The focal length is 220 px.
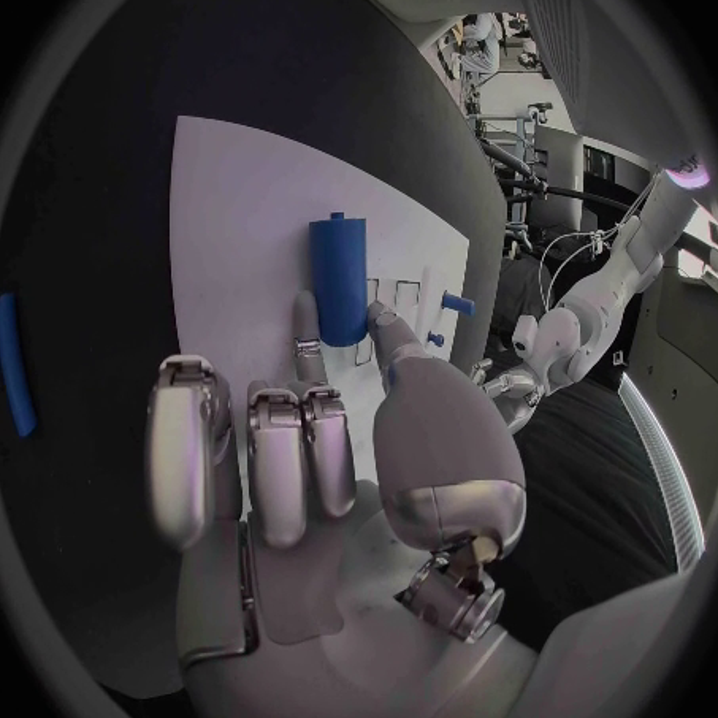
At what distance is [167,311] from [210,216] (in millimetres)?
42

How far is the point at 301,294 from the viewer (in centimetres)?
12.4

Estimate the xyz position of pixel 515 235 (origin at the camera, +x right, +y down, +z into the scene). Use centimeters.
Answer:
(107.8, -67.7, 114.2)

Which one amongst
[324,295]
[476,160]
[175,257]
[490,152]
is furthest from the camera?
[490,152]

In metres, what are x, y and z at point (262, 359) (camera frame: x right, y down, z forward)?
(-0.057, 0.000, 0.119)

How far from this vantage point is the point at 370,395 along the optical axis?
21.3 cm

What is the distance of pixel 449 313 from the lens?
30.8 centimetres

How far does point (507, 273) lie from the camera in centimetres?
106.6

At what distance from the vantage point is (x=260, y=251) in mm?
101

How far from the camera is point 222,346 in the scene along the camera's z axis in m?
0.099

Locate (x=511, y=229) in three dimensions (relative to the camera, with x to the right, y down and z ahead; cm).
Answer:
(93.5, -63.8, 102.6)

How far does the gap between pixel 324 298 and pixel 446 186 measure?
0.227 m

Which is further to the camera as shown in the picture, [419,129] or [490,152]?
[490,152]

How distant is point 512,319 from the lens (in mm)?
1057

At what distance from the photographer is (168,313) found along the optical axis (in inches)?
3.01

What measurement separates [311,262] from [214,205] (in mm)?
61

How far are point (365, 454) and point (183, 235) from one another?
0.231m

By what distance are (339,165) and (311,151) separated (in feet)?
0.075

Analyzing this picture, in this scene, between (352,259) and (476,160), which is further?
(476,160)

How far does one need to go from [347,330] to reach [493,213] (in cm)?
53.2

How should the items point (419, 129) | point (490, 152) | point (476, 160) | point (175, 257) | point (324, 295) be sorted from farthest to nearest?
point (490, 152) → point (476, 160) → point (419, 129) → point (324, 295) → point (175, 257)

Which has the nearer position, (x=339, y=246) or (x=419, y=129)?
(x=339, y=246)

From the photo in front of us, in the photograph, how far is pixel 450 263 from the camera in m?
0.274
